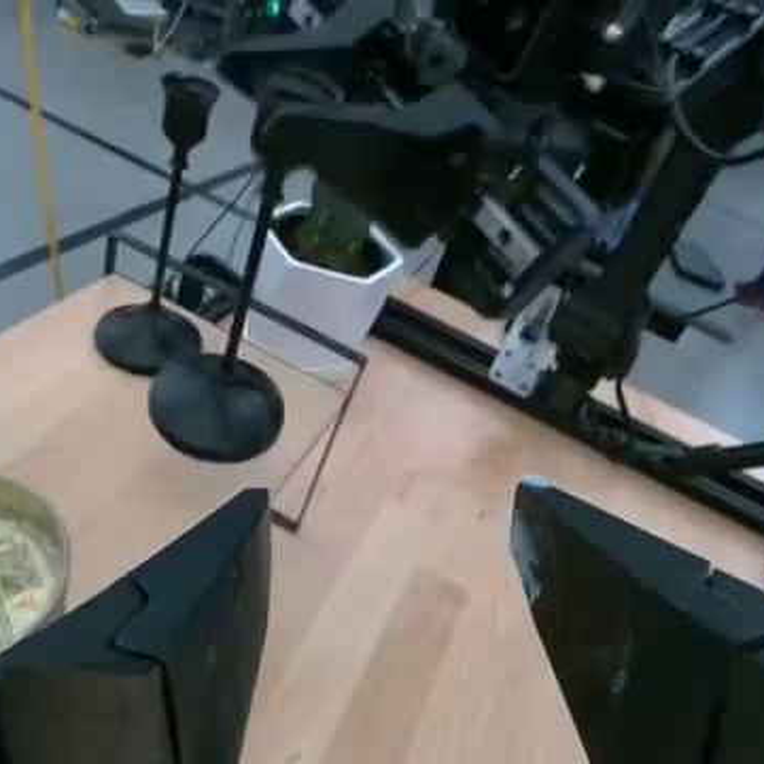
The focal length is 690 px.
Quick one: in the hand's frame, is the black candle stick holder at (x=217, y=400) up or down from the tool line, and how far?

Down 6.6 cm

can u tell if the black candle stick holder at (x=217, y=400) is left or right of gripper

Left

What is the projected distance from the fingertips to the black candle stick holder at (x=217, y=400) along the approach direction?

22.4 cm

